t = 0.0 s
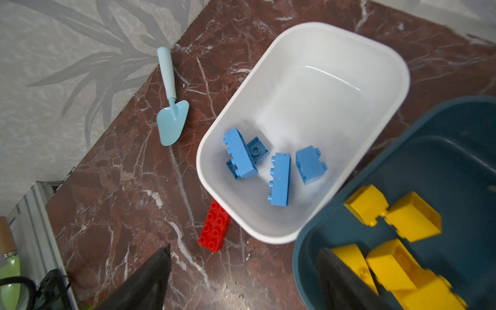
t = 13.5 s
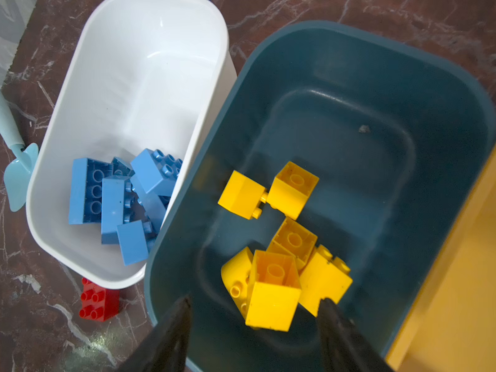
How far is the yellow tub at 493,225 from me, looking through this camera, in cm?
15.7 cm
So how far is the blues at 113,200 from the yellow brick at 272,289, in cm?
17.6 cm
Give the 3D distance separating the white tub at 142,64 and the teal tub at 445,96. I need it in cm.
30.0 cm
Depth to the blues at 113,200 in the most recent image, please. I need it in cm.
21.3 cm
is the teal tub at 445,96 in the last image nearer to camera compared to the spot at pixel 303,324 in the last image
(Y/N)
Y
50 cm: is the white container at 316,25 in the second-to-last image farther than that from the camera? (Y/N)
N
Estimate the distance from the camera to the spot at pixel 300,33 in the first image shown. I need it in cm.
23.1 cm
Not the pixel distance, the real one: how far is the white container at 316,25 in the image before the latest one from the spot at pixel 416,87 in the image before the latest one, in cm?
15.2 cm
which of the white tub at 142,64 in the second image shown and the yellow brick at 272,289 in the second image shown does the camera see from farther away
the white tub
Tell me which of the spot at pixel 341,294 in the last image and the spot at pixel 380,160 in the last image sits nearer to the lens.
the spot at pixel 341,294 in the last image
